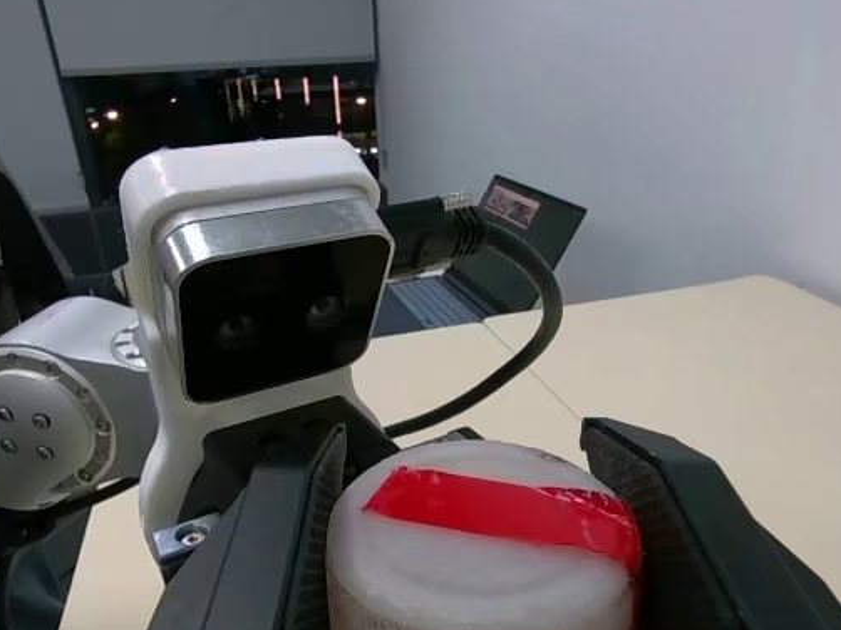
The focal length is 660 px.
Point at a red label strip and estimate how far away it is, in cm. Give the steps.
Position in the image: (543, 515)
Edges: (387, 480), (638, 538)
Size in the image = √((638 - 387)² + (538 - 480)²) = 258 px
True size ≈ 3.0 cm
Depth = focal length × true size / size in the image = 660 × 3.0 / 258 = 7.7 cm
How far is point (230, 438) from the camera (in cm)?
14.5
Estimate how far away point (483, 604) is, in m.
0.07
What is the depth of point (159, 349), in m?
0.13
